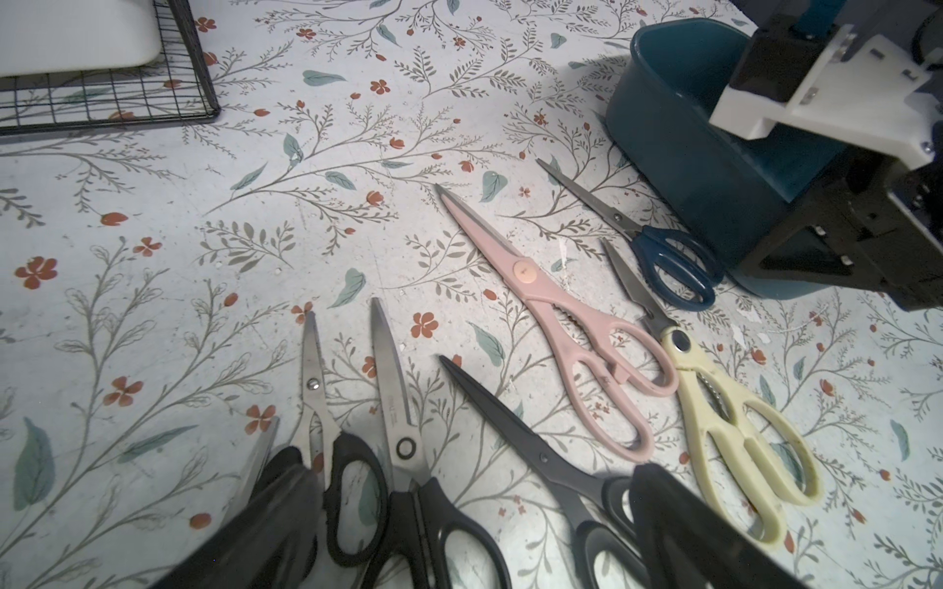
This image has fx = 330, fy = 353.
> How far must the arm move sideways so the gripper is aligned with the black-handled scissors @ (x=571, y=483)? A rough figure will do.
right: 5 centimetres
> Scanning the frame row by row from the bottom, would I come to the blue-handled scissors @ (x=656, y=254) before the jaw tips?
nope
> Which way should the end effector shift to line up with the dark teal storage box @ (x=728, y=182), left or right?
right
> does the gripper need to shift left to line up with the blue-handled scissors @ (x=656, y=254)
nope
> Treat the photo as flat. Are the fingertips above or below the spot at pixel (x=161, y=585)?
above
